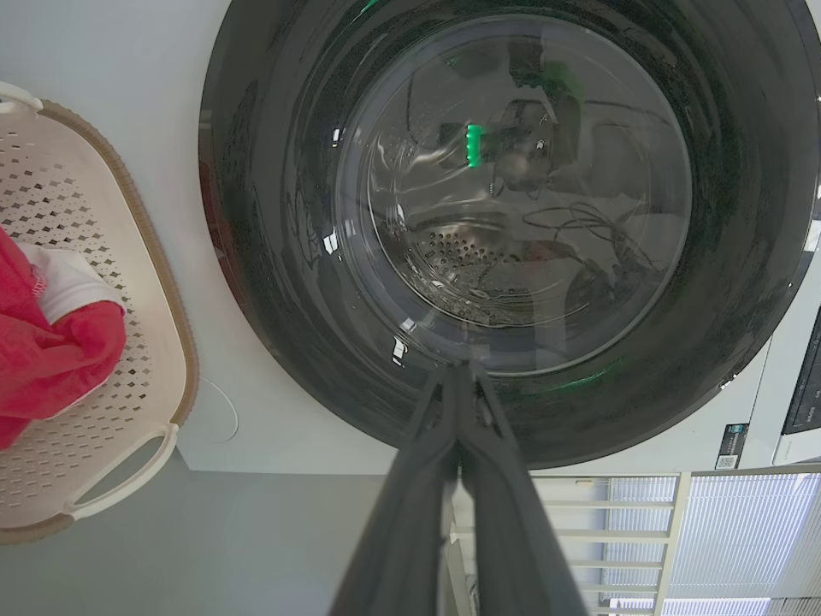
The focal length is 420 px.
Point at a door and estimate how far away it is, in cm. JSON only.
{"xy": [513, 213], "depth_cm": 34.7}
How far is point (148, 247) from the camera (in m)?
0.357
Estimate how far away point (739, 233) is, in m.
0.297
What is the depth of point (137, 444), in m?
0.342
